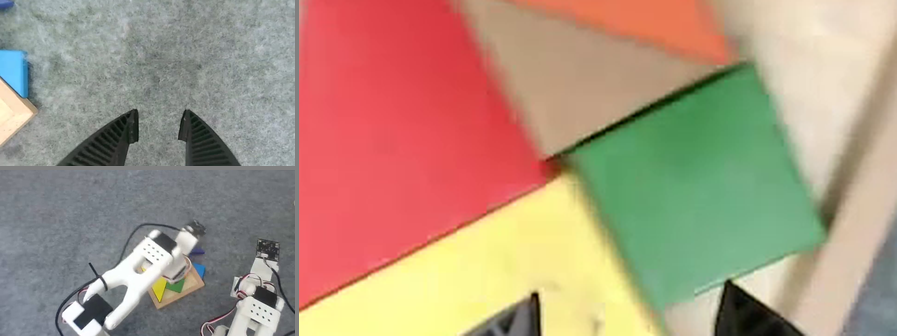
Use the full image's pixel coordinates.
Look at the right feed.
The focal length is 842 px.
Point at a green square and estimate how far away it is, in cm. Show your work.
Location: (700, 186)
Edge pixels: (610, 233), (790, 147)
Size in pixels = √((790 - 610)² + (233 - 147)²) = 199 px
Actual size ≈ 3.4 cm
Depth = focal length × actual size / size in pixels = 842 × 3.4 / 199 = 14.4 cm
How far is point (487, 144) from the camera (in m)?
0.141
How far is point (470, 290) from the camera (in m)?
0.153
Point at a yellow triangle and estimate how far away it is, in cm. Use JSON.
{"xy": [572, 293], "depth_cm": 15.2}
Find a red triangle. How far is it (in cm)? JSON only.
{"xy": [366, 123], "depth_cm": 14.1}
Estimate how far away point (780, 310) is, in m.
0.154
